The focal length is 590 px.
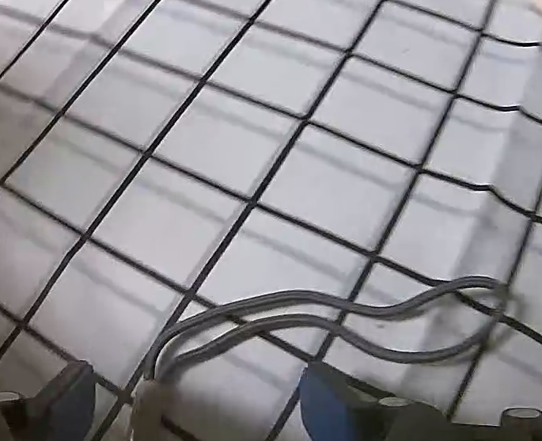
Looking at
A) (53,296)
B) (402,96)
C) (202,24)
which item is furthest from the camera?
(202,24)

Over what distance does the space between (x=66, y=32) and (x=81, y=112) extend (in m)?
0.054

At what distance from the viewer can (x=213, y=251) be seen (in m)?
0.204

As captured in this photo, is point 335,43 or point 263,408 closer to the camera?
point 263,408

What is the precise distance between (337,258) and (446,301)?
0.130 ft

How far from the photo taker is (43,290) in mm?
203

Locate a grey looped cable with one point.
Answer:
(334, 316)

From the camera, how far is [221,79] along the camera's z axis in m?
0.241

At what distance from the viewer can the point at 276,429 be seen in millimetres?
174

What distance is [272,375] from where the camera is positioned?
18.2cm

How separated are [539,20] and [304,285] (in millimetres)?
167

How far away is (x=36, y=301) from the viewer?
201 millimetres

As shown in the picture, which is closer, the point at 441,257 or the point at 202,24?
the point at 441,257

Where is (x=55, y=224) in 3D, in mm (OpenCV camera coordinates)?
(-81, 1, 215)

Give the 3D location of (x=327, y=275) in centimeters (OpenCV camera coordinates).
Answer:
(1.9, 1.8, 19.6)

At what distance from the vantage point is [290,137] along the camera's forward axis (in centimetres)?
22.4

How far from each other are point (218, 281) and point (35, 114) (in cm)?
11.6

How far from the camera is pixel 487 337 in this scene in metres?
0.180

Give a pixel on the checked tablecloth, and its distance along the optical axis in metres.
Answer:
(207, 94), 0.238 metres
